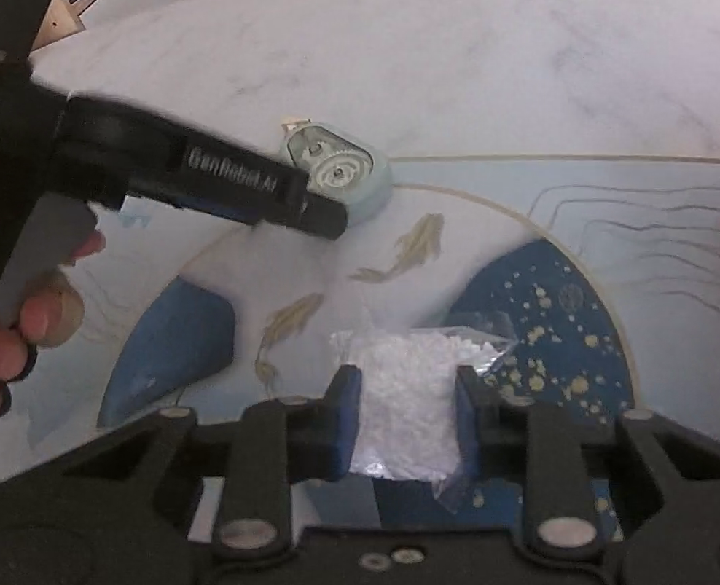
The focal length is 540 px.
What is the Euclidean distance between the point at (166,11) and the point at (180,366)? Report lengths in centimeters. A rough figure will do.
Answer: 49 centimeters
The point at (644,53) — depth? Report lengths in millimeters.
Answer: 289 millimeters
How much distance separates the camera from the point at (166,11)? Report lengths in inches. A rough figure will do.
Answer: 22 inches
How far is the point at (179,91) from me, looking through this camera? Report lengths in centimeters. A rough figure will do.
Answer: 41 centimeters
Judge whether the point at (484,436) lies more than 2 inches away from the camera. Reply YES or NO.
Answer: YES
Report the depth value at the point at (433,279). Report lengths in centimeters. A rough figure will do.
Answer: 24 centimeters
